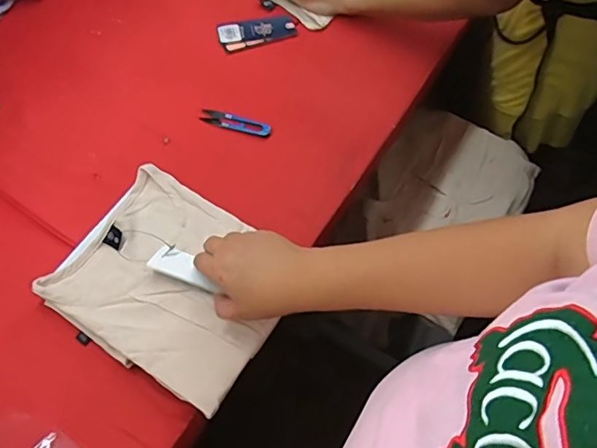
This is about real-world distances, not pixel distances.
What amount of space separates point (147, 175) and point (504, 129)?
28.40 inches

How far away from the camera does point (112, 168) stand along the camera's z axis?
27.49 inches

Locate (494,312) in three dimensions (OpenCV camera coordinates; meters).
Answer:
(0.160, 0.073, 0.421)

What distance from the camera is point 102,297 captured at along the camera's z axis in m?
0.60

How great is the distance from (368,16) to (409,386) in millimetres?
617

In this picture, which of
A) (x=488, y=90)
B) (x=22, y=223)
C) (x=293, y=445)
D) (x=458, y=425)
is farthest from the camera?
(x=293, y=445)

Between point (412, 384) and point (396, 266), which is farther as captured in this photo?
point (396, 266)

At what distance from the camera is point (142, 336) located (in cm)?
57.4

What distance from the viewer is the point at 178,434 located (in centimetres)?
56.7

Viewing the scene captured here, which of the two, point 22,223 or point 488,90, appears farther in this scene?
point 488,90

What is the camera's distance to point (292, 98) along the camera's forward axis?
73.7 cm

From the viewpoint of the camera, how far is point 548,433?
0.675 ft

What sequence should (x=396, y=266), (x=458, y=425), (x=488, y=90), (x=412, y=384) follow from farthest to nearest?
(x=488, y=90) > (x=396, y=266) > (x=412, y=384) > (x=458, y=425)

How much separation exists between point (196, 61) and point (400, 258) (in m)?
0.49

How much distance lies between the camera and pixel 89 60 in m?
0.77

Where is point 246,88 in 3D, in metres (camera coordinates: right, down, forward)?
(-0.076, -0.197, 0.748)

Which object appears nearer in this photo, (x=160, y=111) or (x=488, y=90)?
(x=160, y=111)

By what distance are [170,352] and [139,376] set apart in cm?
5.2

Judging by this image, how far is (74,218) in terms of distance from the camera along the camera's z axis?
0.66 meters

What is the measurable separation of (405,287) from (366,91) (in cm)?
38.7

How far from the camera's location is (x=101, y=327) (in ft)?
1.90

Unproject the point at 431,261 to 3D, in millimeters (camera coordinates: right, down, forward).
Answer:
(114, 32, 440)

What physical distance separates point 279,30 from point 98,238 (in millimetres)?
432
